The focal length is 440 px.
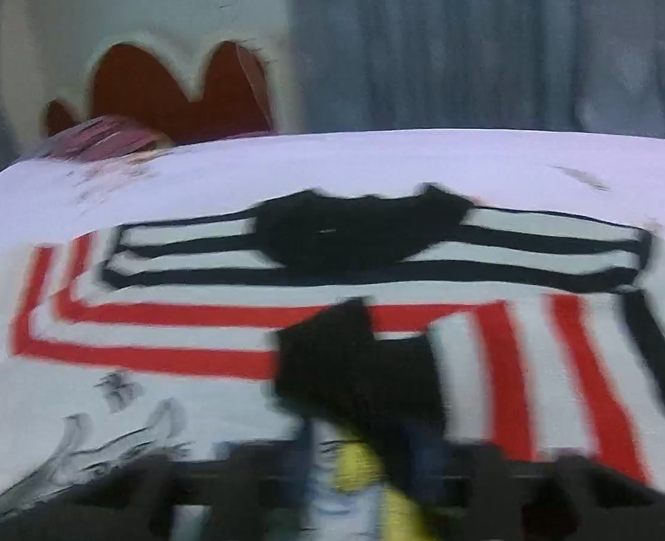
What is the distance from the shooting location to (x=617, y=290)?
0.205 metres

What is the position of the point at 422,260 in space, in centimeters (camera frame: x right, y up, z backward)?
(5.3, 0.6, -26.1)

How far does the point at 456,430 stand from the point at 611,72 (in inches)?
59.01

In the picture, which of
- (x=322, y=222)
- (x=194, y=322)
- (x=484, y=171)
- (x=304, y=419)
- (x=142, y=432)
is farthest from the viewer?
(x=484, y=171)

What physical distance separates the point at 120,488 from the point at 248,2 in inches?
70.32

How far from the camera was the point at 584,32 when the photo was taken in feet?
3.701

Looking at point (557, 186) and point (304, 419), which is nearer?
point (304, 419)

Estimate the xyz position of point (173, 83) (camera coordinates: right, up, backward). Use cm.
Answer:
(-66.6, 78.7, -167.5)

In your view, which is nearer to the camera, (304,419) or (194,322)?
(304,419)

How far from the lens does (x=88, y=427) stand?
18.9 centimetres

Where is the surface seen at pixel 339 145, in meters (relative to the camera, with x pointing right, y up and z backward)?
(0.006, 0.143, -0.499)

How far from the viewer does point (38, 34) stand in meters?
1.755

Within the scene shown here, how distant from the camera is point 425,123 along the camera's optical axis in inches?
57.97

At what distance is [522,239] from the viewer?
0.864 feet

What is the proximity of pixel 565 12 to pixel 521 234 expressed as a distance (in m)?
1.329

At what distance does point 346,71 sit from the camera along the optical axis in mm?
1462

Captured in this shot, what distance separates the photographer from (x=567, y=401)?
15.5cm

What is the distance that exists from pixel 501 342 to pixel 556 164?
0.873 feet

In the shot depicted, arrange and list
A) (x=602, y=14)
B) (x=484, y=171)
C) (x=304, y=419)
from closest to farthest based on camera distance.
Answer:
1. (x=304, y=419)
2. (x=484, y=171)
3. (x=602, y=14)

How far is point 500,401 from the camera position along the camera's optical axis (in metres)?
0.161

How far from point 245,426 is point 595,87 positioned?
1510 mm

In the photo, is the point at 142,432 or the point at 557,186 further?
the point at 557,186

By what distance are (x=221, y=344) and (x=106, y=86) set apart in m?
2.032
